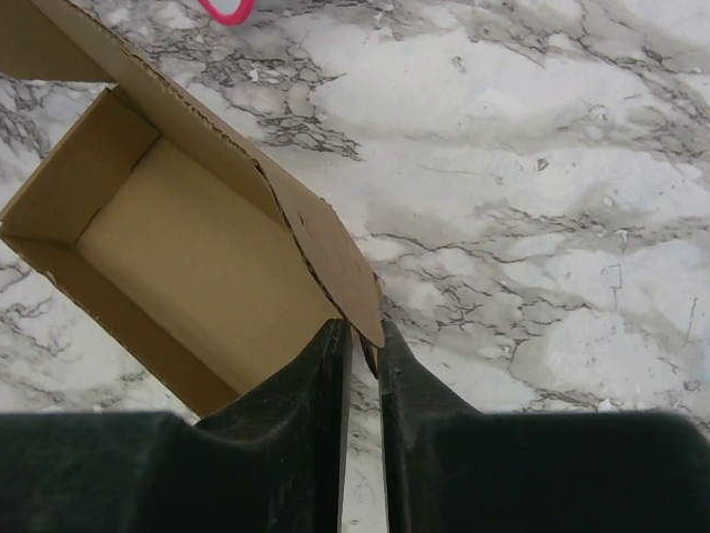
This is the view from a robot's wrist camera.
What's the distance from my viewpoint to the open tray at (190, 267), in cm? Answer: 28.8 cm.
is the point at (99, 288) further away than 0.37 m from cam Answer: No.
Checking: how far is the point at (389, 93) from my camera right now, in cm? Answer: 28.9 cm.
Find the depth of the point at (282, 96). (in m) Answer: 0.301 m.
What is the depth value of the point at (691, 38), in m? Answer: 0.264 m.
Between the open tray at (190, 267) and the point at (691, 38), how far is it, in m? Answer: 0.319 m.
